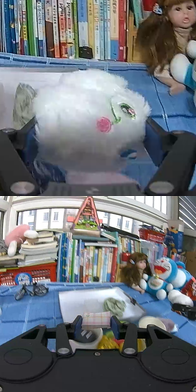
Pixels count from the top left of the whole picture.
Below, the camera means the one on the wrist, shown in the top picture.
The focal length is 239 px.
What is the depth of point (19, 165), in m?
0.068
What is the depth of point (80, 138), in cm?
11.9
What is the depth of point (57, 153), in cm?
11.8
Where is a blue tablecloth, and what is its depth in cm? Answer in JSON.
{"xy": [175, 114], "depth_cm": 39.5}
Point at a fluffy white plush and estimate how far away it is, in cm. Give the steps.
Pixel: (87, 108)
Edge pixels: (36, 121), (145, 121)
Span in pixels = 145 - 36 = 109 px
Actual span ≈ 5.9 cm
Depth = focal length × actual span / span in pixels = 239 × 5.9 / 109 = 12.9 cm
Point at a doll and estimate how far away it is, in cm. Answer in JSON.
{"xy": [175, 28], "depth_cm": 51.7}
